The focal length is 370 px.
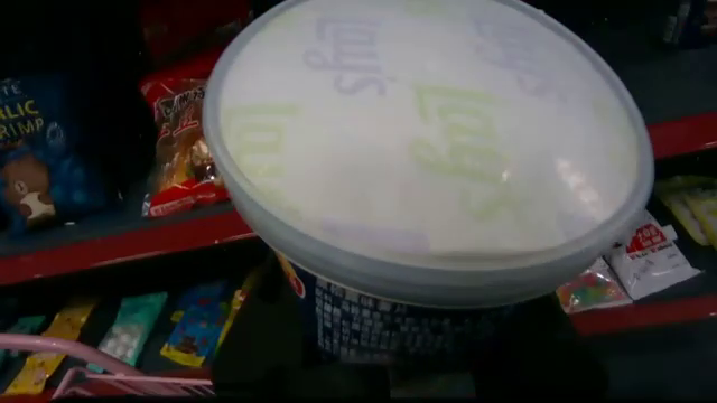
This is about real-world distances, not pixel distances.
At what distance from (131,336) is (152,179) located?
2.049 ft

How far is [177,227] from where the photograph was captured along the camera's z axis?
0.505m

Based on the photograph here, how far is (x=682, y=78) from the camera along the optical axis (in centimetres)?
46.4

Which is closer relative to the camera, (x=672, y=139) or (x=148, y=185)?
(x=672, y=139)

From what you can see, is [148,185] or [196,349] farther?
[196,349]

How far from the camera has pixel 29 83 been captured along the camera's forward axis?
0.557 meters

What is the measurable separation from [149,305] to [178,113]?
26.73 inches

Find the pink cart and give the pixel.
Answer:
(112, 364)

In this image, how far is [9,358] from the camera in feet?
2.938

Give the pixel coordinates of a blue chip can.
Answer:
(426,146)

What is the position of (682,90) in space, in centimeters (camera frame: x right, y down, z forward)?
(40.0, -15.0, 44.5)

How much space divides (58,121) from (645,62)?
2.912ft

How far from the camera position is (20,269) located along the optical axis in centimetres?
56.2

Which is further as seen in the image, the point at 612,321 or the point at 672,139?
the point at 612,321

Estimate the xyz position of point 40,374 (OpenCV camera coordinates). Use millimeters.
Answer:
(-770, 395, 863)

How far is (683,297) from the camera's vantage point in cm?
65.9

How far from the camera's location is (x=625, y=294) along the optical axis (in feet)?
2.228

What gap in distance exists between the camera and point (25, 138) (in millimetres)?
554

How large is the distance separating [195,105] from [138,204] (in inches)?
7.36
